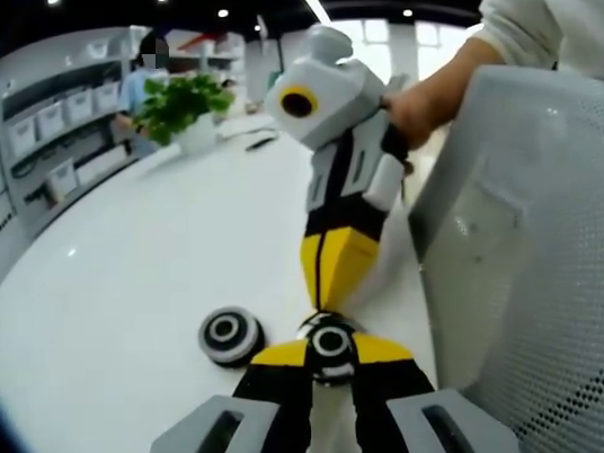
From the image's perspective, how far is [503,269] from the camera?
0.124 meters

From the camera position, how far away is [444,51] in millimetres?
3322

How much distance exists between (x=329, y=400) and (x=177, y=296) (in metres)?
0.158

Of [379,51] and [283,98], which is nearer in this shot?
[283,98]

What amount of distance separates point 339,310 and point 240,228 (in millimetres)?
162

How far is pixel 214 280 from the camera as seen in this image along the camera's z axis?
0.206 m

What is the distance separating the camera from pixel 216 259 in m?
0.232

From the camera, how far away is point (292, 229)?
0.258m

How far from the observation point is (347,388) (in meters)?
0.112

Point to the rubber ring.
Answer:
(322,320)

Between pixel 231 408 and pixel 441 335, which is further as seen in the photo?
pixel 441 335

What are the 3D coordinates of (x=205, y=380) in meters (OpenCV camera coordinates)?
(-0.066, 0.099, 0.124)

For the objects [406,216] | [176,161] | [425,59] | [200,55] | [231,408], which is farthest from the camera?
[425,59]

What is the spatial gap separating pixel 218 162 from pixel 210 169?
5.0cm

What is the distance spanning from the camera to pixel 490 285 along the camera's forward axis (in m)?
0.129

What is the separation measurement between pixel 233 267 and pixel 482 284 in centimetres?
21.4

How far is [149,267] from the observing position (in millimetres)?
236

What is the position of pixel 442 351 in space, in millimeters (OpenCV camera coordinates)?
(97, 89, 131)
